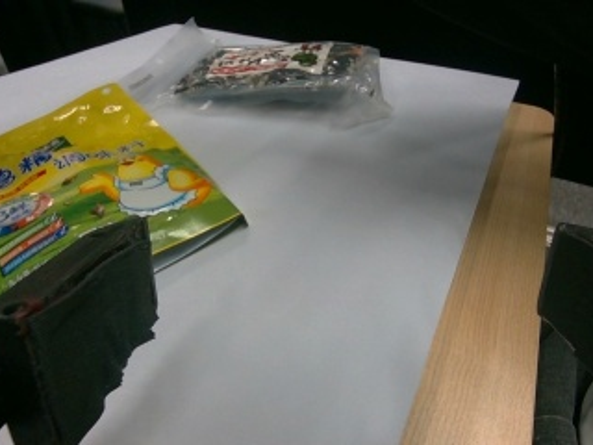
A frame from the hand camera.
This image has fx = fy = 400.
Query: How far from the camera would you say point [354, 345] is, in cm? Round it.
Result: 19 centimetres
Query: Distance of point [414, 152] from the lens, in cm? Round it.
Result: 32 centimetres
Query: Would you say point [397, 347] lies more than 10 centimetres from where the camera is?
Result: Yes
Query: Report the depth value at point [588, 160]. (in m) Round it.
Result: 1.12 metres
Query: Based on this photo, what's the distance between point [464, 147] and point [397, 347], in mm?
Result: 207 millimetres
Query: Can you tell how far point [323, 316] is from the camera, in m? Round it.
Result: 0.20 metres
